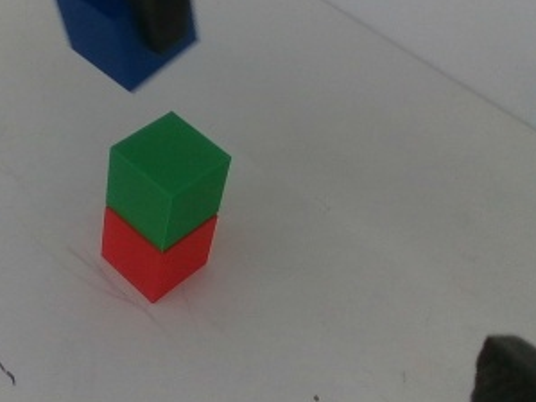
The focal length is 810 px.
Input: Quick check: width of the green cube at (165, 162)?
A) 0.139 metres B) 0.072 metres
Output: B)
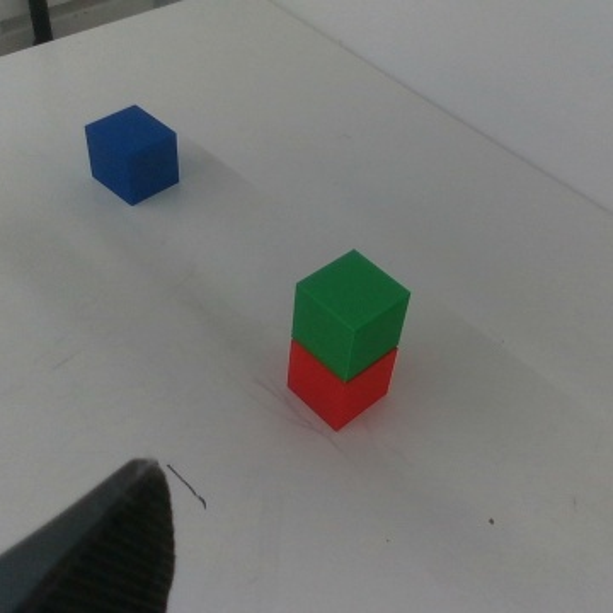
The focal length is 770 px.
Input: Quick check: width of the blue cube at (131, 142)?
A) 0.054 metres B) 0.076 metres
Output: B)
